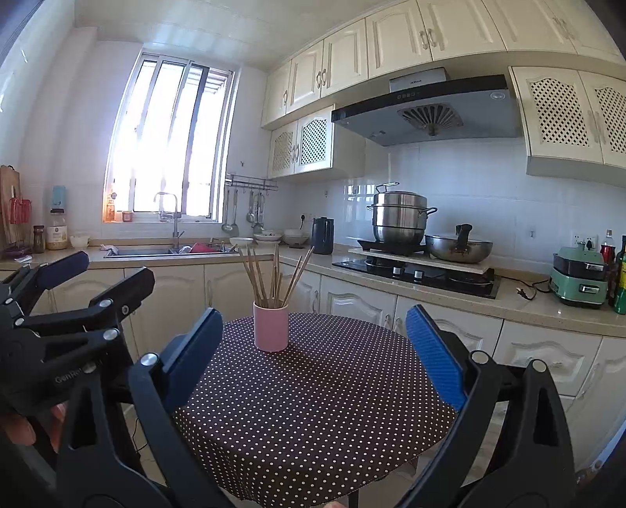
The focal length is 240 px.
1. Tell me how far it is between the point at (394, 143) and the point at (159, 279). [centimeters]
Approximately 156.1 cm.
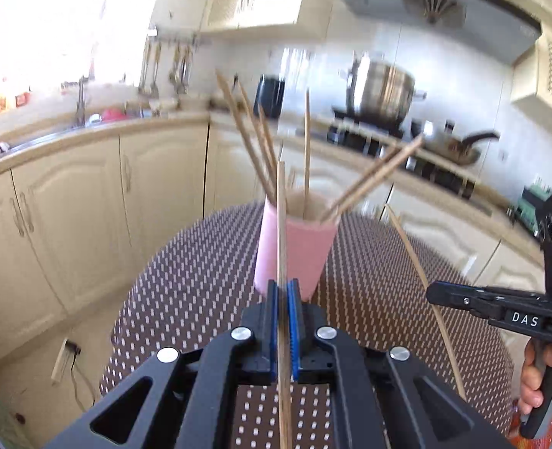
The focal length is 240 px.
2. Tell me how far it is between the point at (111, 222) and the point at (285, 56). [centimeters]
Approximately 135.9 cm.
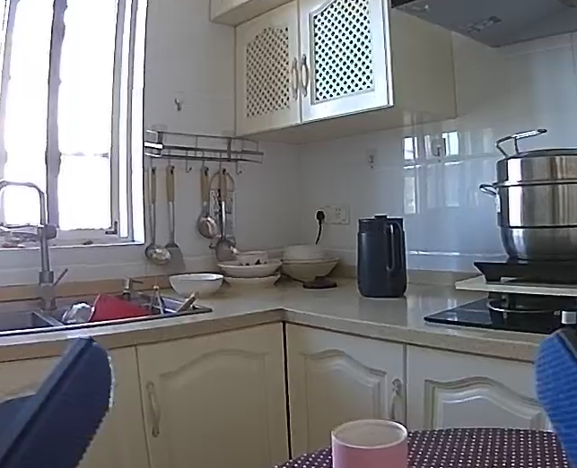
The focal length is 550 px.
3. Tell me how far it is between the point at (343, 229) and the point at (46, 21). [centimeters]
Approximately 134.9 cm.
